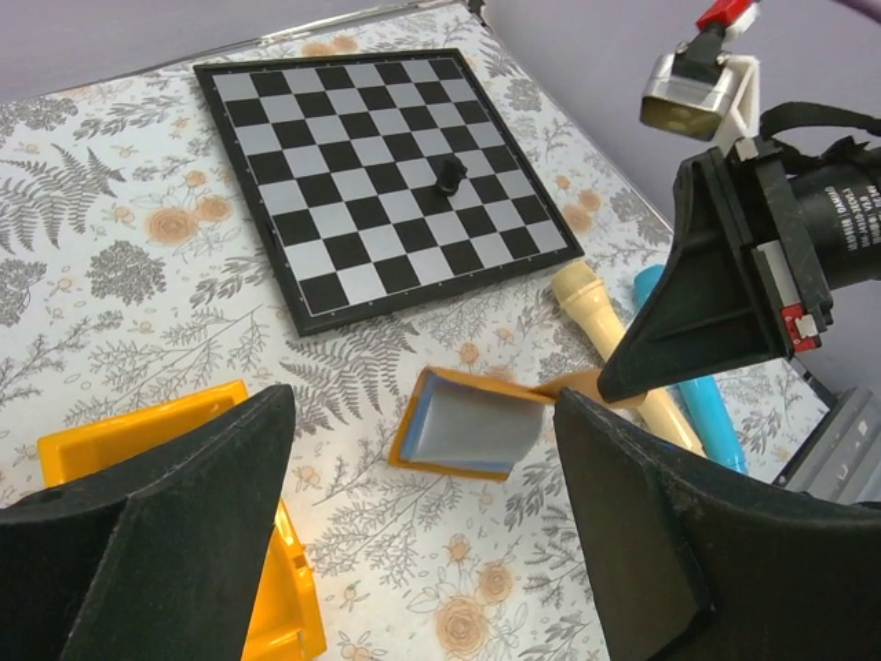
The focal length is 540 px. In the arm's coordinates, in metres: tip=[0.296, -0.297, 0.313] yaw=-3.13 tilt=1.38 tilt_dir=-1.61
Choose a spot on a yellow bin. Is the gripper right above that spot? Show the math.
Yellow bin: at (285, 632)
Going straight down, the gripper lands at: (309, 543)
Gap right in the picture ≈ -0.012 m
Gap up in the picture ≈ -0.058 m
Picture right, in the arm's axes = (cos(yaw), sin(yaw)) = (cos(-3.13), sin(-3.13)) = (-1.000, -0.012)
Picture up, in the arm's axes = (-sin(yaw), cos(yaw)) = (0.012, -1.000)
Move = gap right · picture right + gap up · picture up = -0.012 · (-1.000, -0.012) + (-0.058) · (0.012, -1.000) = (0.011, 0.058) m
Goal = tip + move = (0.296, -0.297) + (0.011, 0.058) = (0.307, -0.239) m
Distance to move = √(0.011² + 0.058²) = 0.059 m
Lined up (within 0.02 m)? 0.059 ≥ 0.02, so no
